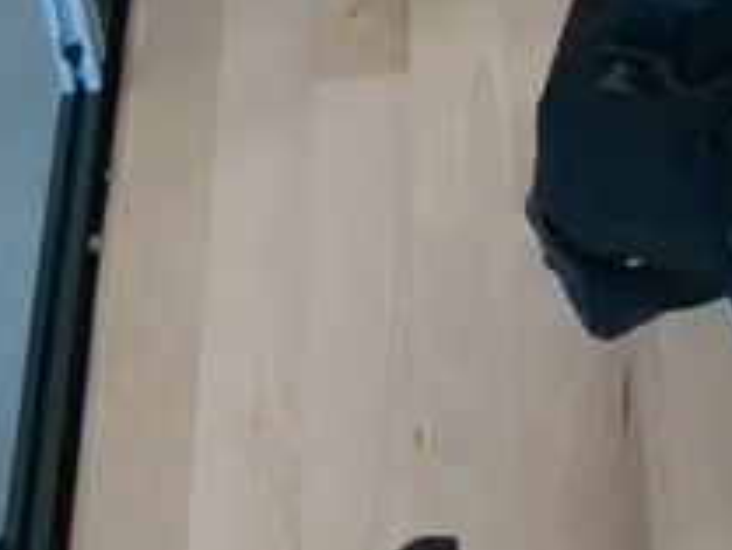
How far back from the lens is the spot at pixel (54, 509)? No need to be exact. Roughly 499 mm.
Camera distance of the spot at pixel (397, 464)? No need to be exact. Roughly 478 mm.
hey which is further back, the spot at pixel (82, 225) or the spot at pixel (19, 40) The spot at pixel (19, 40).
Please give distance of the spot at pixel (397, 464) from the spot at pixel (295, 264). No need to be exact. Roughly 109 mm.
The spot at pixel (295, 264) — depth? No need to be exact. Roughly 534 mm.
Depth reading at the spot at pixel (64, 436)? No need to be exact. Roughly 514 mm.
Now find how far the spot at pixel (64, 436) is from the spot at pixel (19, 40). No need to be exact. Roughly 1328 mm.
